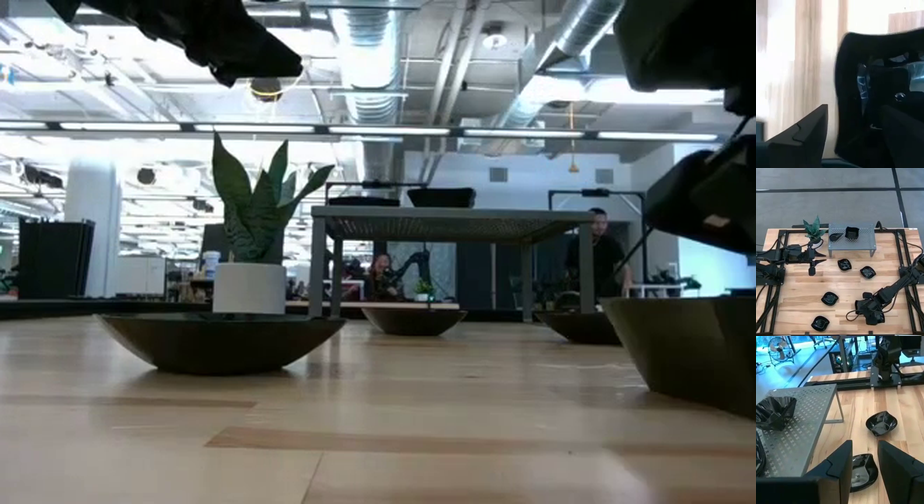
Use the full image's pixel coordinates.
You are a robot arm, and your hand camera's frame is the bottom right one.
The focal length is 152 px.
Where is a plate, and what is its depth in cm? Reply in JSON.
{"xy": [862, 471], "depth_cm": 34.6}
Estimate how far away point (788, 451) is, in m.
0.264
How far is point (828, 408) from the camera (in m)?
0.357
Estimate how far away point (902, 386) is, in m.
0.624
